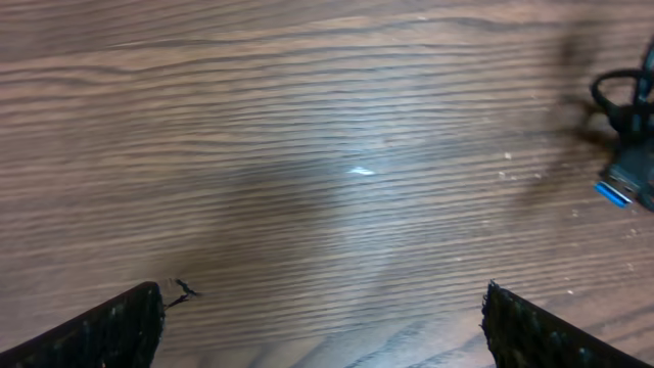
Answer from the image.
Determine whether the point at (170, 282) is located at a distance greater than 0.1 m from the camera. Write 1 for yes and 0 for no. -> 1
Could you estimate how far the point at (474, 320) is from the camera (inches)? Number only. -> 6.9
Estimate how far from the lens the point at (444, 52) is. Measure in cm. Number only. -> 18.0
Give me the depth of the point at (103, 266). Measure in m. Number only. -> 0.168
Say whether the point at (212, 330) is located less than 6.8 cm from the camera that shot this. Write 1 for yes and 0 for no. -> 0
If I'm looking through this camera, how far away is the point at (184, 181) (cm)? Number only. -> 17.1
